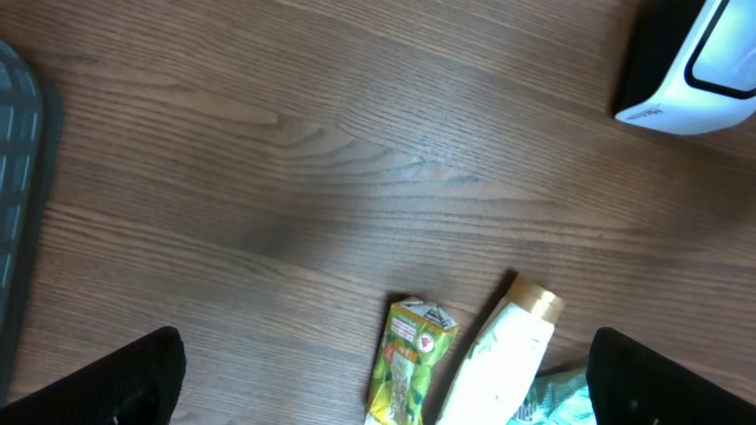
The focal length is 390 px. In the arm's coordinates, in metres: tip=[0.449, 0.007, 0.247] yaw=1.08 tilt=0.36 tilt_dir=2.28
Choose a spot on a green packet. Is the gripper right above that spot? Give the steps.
Green packet: at (421, 329)
Going straight down, the gripper lands at: (340, 218)
Gap right in the picture ≈ 0.063 m
Gap up in the picture ≈ -0.084 m
Picture right, in the arm's axes = (cos(yaw), sin(yaw)) = (cos(1.08), sin(1.08)) = (0.471, 0.882)
Picture up, in the arm's axes = (-sin(yaw), cos(yaw)) = (-0.882, 0.471)
Move = gap right × picture right + gap up × picture up = 0.063 × (0.471, 0.882) + (-0.084) × (-0.882, 0.471) = (0.104, 0.016) m
Target = tip + move = (0.449, 0.007) + (0.104, 0.016) = (0.553, 0.023) m
Length of the move = √(0.104² + 0.016²) = 0.105 m
Lined up (within 0.02 m)? 0.105 ≥ 0.02, so no
